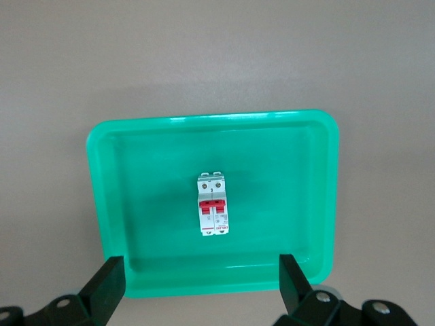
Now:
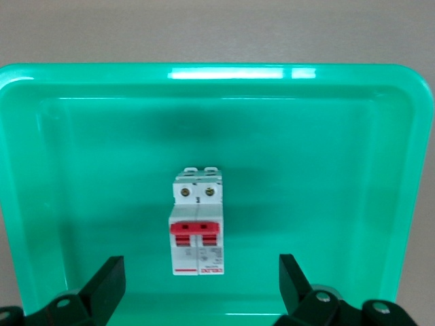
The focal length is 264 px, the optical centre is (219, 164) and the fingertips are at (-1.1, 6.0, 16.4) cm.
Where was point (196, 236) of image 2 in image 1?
[213, 208]
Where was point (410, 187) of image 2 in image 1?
[332, 176]
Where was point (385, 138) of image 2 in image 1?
[318, 148]
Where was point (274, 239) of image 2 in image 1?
[258, 213]
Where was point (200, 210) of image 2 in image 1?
[213, 195]
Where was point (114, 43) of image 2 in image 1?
[155, 106]
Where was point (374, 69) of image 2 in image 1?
[303, 112]
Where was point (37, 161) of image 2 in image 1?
[112, 174]
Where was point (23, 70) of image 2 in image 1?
[108, 125]
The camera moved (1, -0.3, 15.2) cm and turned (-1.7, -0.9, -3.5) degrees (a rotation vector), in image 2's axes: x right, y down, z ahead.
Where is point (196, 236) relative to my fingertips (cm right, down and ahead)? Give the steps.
In image 1: (213, 208)
Lens distortion: small
Corrected for the turn = (213, 208) rotated by (1.7, 0.9, 3.5) degrees = (215, 200)
Shift in y = 200 - 236 = -36 px
Pixels from centre = 200 - 164 = 36 px
Depth = (focal length × move down - pixels from centre × move ahead) / shift = (264 × (-0.3) - 36 × 15.2) / (-36) = (-79.2 - 547.2) / (-36) = -626.4 / (-36) = 17.4 cm
Right of the camera = (x - centre x) × depth / focal length = (196 - 219) × 17.4 / 264 = -1.5 cm
Down from the camera = (y - centre y) × depth / focal length = (236 - 164) × 17.4 / 264 = 4.7 cm
From the fingertips = (right, down, depth) - fingertips = (-1.5, 4.7, 17.4) - (-1.1, 6.0, 16.4) = (-0.4, -1.3, 1.0) cm
Would closing now pinch that exact spot? maybe
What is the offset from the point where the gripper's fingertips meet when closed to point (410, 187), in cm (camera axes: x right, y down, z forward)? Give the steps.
In image 1: (332, 176)
Lens distortion: small
Corrected for the turn = (332, 176) rotated by (1.7, 0.9, 3.5) degrees = (336, 175)
Shift in x = 336 - 410 = -74 px
Pixels from centre = 336 - 219 = 117 px
Depth = (focal length × move right - pixels from centre × move ahead) / shift = (264 × 1 - 117 × 15.2) / (-74) = (264 - 1778.4) / (-74) = -1514.4 / (-74) = 20.5 cm
Right of the camera ≈ 15.1 cm
Down from the camera ≈ 1.8 cm
From the fingertips = (right, down, depth) - fingertips = (15.1, 1.8, 20.5) - (-1.1, 6.0, 16.4) = (16.2, -4.2, 4.1) cm
Would closing now pinch that exact spot? no
